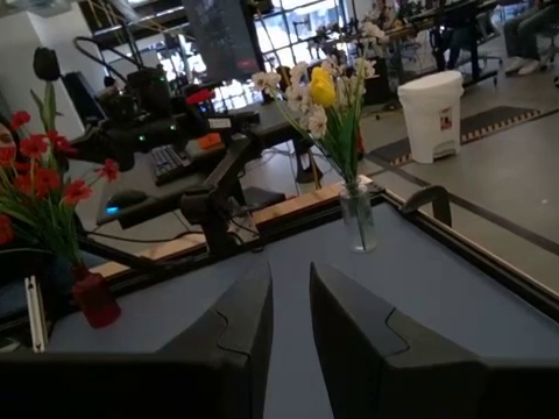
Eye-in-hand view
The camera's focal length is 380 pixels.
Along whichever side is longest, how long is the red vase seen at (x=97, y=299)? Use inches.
Roughly 4.9 inches at its longest.
